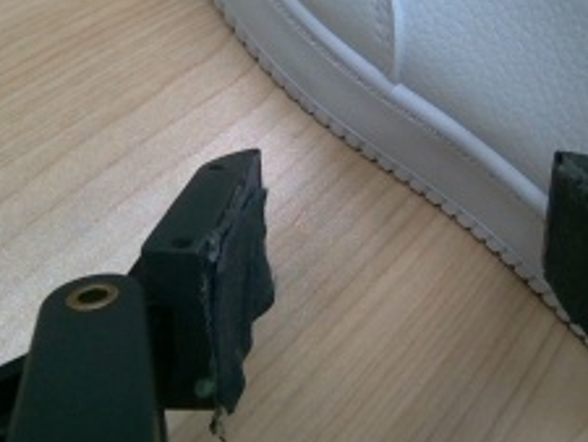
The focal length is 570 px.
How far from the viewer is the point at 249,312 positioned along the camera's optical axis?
0.309ft

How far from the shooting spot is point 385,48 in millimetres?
120

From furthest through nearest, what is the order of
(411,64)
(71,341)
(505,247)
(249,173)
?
(505,247) > (411,64) > (249,173) > (71,341)

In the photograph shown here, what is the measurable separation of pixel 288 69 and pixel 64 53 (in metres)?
0.057

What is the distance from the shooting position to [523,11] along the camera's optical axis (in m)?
0.101

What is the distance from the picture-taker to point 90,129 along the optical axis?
143mm

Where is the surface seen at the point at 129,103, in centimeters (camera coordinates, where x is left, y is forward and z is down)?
(4.1, 14.6, -3.0)

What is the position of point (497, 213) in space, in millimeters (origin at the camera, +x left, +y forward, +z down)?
(-49, 132, -2)

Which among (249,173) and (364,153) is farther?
(364,153)

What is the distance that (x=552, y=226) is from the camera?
93mm

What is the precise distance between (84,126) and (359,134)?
68 millimetres

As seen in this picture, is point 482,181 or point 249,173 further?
point 482,181

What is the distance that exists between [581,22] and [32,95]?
12.5 centimetres

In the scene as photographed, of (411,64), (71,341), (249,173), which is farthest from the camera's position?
(411,64)

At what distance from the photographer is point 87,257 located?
0.135m

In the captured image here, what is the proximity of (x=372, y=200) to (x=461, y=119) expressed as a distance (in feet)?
0.120

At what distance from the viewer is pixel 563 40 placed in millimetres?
98

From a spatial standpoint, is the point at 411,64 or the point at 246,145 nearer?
the point at 411,64

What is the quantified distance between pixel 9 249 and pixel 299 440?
7.7 cm

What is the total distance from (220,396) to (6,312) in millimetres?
73

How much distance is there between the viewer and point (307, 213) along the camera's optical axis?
144mm

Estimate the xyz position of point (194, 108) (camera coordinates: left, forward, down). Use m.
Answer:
(0.025, 0.148, -0.029)

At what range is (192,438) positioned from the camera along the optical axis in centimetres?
12.7
